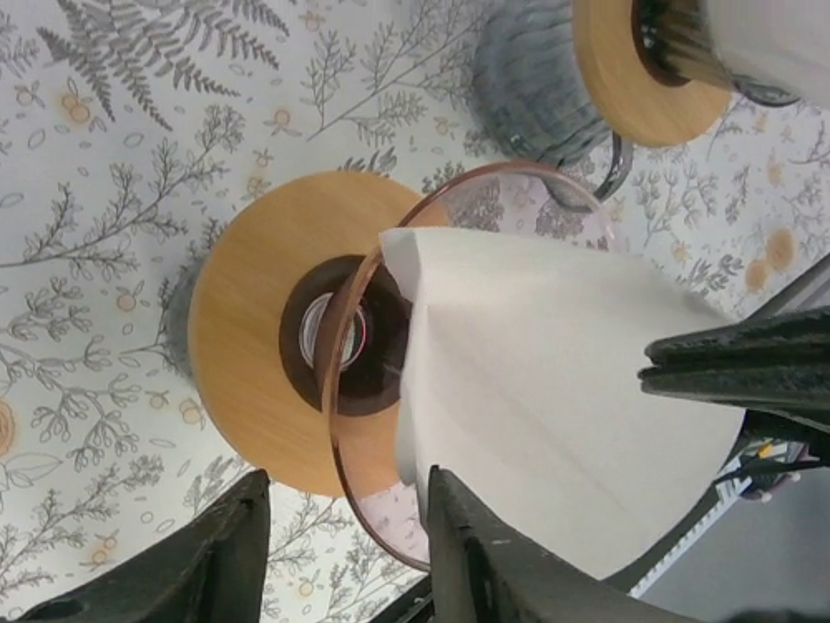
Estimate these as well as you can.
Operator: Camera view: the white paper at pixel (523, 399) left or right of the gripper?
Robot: right
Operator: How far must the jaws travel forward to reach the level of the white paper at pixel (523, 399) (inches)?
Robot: 1.2 inches
